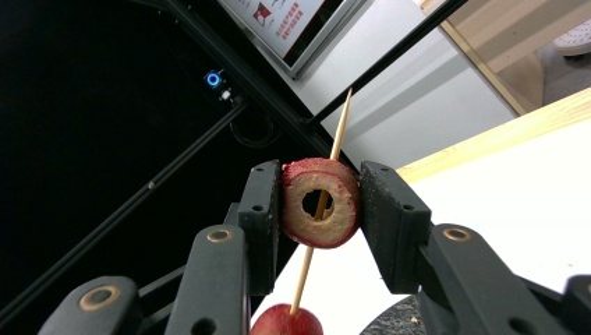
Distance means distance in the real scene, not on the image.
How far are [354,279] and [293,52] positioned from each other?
156.7cm

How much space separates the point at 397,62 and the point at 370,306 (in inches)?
54.89

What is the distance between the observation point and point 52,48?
125.5 centimetres

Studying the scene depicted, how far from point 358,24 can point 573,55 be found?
1105 mm

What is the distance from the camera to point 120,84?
1356 mm

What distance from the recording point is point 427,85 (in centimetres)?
146.6

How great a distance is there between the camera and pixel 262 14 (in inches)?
66.40

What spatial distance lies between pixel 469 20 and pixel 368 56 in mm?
445

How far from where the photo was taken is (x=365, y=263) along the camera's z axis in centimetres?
39.2

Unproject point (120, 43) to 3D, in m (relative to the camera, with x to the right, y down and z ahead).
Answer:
(-0.815, -0.576, 1.407)

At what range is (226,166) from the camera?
1.52m

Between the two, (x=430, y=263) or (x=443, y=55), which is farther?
(x=443, y=55)

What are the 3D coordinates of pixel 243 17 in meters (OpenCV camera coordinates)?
(-0.302, -0.874, 1.763)

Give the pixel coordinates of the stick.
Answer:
(338,133)

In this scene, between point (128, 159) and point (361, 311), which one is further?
point (128, 159)

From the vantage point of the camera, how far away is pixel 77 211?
1.15m

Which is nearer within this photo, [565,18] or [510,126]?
[510,126]

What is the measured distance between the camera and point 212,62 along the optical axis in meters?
1.60
